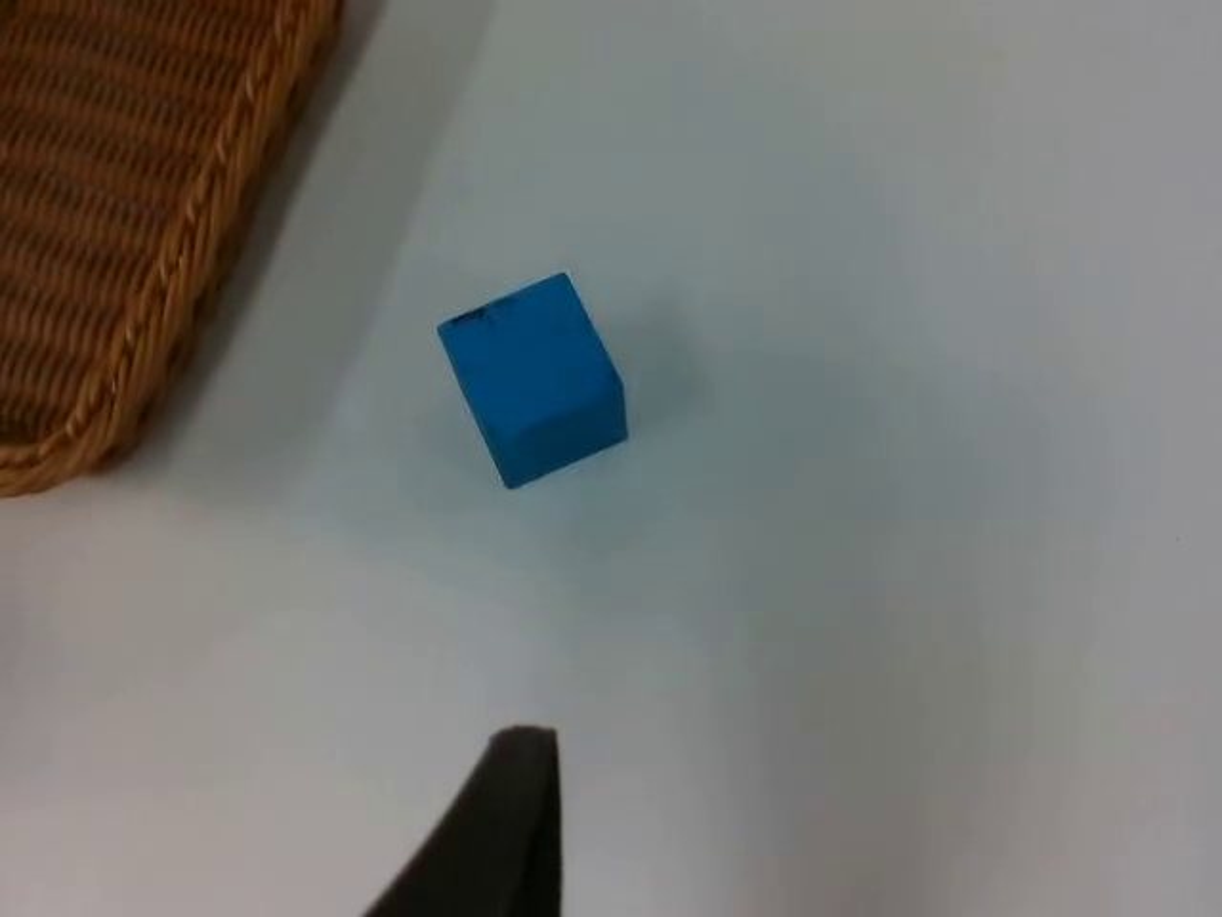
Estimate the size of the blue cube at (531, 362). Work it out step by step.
Real span ≈ 6.4 cm
Edges: (503, 299), (575, 461)
Span in the image = sqrt((575 - 503)^2 + (461 - 299)^2) = 177 px
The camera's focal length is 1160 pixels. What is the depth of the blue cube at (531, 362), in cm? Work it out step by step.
Distance = focal length * real span / span in the image = 1160 * 6.4 / 177 = 41.9 cm
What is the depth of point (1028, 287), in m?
0.444
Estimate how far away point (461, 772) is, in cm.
39.7
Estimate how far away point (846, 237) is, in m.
0.456
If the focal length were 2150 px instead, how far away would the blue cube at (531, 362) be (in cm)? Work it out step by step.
Distance = focal length * real span / span in the image = 2150 * 6.4 / 177 = 77.7 cm
